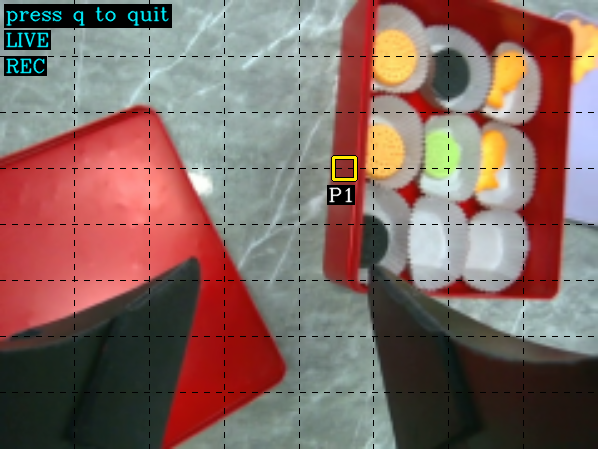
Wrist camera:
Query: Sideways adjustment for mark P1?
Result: right 42 mm
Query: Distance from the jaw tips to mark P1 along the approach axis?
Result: 145 mm
